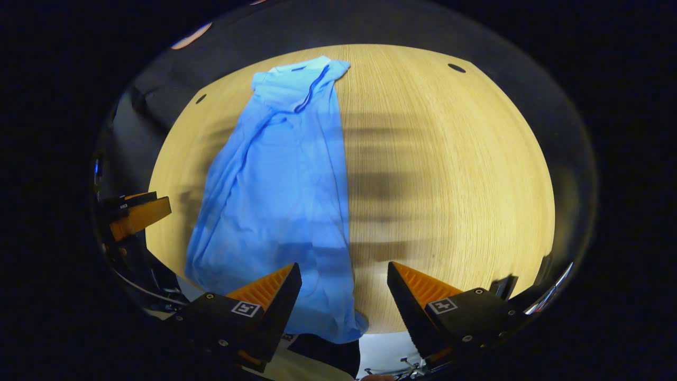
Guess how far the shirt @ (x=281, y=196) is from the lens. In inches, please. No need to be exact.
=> Its depth is about 8in.
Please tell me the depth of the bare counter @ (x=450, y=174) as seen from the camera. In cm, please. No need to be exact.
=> Roughly 18cm.
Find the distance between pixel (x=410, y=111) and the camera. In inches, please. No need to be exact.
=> The camera is 8in from pixel (x=410, y=111).
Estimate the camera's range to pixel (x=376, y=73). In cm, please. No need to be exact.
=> About 25cm.
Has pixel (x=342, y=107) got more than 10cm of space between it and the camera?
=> Yes
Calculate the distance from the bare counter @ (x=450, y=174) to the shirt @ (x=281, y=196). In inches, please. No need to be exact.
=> approx 8in
